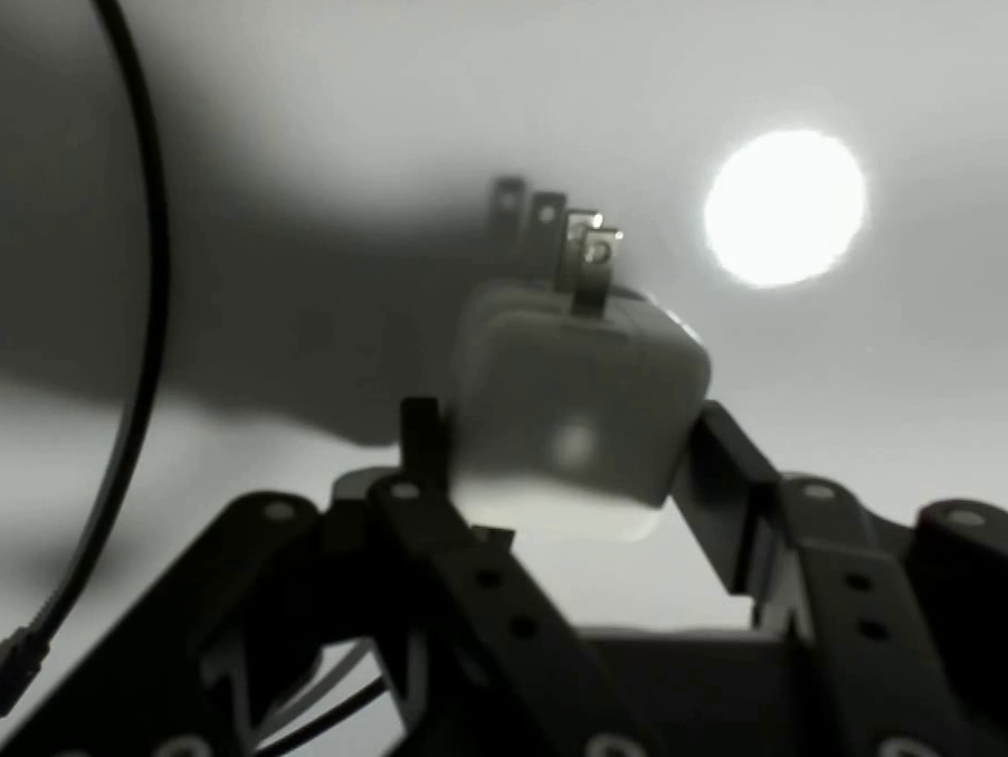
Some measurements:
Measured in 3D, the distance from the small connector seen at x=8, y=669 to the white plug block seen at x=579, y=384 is 5.9 in.
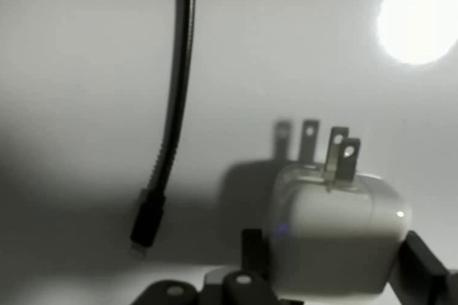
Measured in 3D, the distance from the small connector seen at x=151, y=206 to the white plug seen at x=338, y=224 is 2.6 in.
